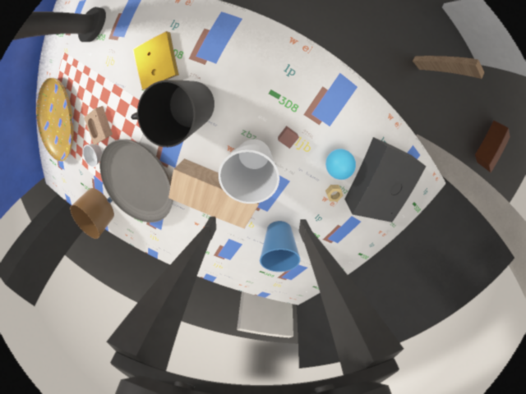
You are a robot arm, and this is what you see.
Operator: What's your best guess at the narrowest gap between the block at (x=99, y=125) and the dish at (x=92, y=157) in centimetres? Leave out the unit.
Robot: 1
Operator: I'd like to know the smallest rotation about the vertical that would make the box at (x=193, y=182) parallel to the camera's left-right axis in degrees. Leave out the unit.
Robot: 26
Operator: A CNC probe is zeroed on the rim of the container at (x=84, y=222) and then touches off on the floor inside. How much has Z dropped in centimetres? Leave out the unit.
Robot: 9
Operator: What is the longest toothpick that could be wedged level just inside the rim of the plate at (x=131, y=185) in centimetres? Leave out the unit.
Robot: 23
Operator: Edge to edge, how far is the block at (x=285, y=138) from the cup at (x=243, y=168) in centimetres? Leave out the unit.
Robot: 2
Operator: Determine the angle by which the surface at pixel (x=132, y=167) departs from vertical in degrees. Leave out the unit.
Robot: 90
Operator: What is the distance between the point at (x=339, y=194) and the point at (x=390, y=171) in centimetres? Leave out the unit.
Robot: 12
